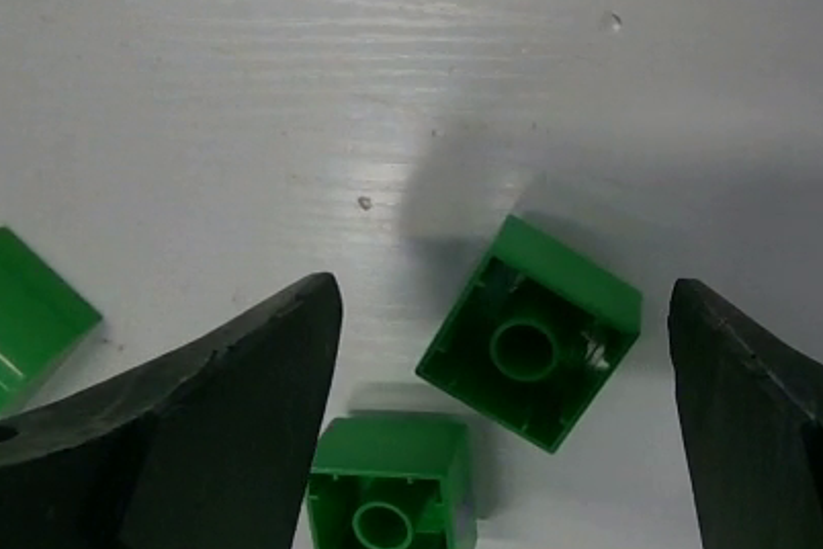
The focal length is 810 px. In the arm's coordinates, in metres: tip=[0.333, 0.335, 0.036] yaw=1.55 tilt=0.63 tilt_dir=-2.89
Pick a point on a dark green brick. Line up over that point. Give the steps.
Dark green brick: at (527, 361)
Going straight down, the gripper lands at: (503, 294)
Gap right in the picture ~ 0.004 m
Gap up in the picture ~ -0.013 m
Picture right, in the arm's axes = (cos(yaw), sin(yaw)) = (cos(1.55), sin(1.55)) = (0.021, 1.000)
Picture up, in the arm's axes = (-sin(yaw), cos(yaw)) = (-1.000, 0.021)
Move = gap right * picture right + gap up * picture up = 0.004 * (0.021, 1.000) + (-0.013) * (-1.000, 0.021) = (0.013, 0.004) m
Target = tip + move = (0.333, 0.335) + (0.013, 0.004) = (0.346, 0.339) m
Distance to move = sqrt(0.013**2 + 0.004**2) = 0.014 m
Lined up already (within 0.02 m)? 0.014 < 0.02, so yes
